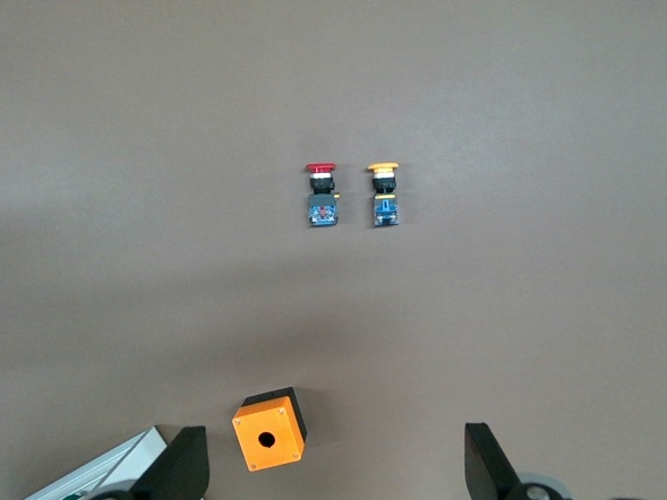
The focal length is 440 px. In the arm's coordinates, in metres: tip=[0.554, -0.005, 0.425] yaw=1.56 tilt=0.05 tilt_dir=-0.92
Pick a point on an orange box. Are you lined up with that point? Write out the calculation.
Orange box: pixel (267, 423)
Where the gripper would land: (366, 270)
Offset right in the picture: about -0.128 m
Offset up in the picture: about -0.191 m
Picture right, in the arm's axes = (cos(yaw), sin(yaw)) = (cos(1.56), sin(1.56)) = (0.011, 1.000)
Picture up, in the arm's axes = (-sin(yaw), cos(yaw)) = (-1.000, 0.011)
Move = offset right * picture right + offset up * picture up = -0.128 * (0.011, 1.000) + (-0.191) * (-1.000, 0.011) = (0.190, -0.130) m
Goal = tip + move = (0.554, -0.005) + (0.190, -0.130) = (0.744, -0.135) m
Length of the move = sqrt(0.190^2 + (-0.130)^2) = 0.230 m
Lined up (within 0.02 m)? 0.230 >= 0.02, so no
